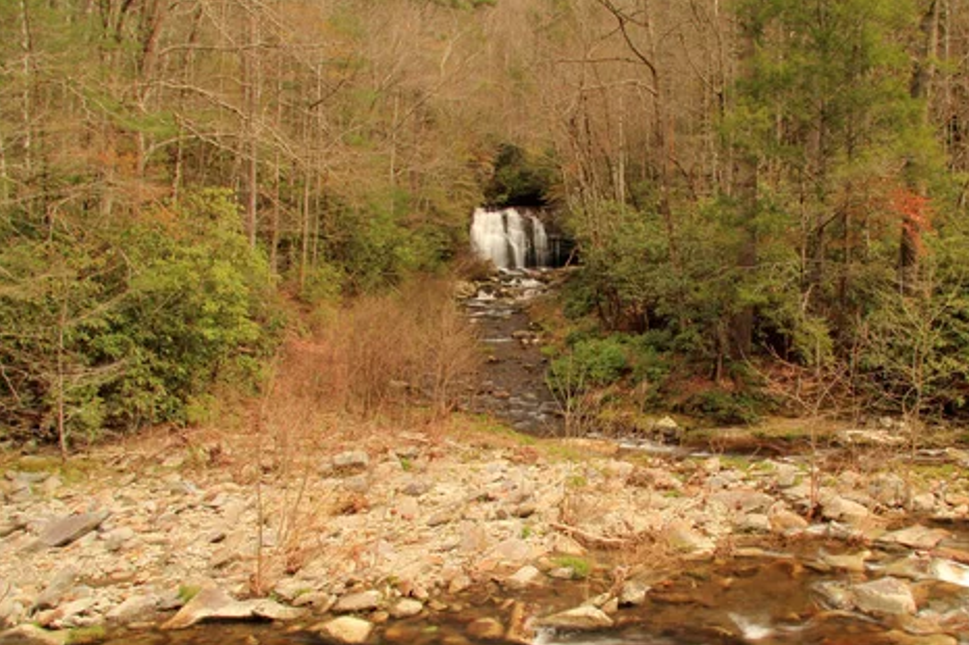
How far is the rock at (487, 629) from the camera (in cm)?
638.7
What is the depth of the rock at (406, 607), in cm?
667.6
